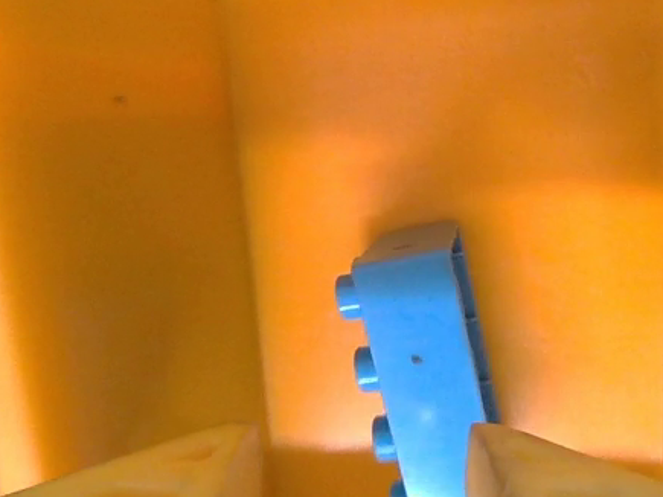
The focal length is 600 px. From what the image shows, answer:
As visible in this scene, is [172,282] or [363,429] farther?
[363,429]

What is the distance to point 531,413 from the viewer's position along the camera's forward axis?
0.140 m

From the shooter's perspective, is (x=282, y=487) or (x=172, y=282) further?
(x=282, y=487)

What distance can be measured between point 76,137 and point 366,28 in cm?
6.8

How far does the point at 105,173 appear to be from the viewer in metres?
0.098

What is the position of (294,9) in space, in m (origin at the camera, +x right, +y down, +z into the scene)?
(-0.008, -0.053, 0.133)

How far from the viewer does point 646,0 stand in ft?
0.379

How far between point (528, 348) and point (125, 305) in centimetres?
8.8

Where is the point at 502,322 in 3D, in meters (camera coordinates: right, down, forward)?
(0.039, 0.017, 0.137)

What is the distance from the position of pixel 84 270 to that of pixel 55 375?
0.63 inches

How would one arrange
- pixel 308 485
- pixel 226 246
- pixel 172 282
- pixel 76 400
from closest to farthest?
pixel 76 400
pixel 172 282
pixel 226 246
pixel 308 485

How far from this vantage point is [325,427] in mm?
155

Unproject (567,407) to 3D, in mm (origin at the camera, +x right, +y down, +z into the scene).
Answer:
(55, 37, 137)

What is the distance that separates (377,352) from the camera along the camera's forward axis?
0.115 meters

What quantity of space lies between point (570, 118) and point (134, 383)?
0.101 meters

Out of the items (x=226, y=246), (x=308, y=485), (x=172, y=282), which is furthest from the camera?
(x=308, y=485)

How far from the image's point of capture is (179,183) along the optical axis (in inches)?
4.71

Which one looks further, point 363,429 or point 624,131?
point 363,429

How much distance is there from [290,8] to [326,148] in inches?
1.27

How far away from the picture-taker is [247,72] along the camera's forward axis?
13.9 centimetres

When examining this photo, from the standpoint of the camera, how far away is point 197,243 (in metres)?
0.126

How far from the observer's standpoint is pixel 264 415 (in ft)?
0.512

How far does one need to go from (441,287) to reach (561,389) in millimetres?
50
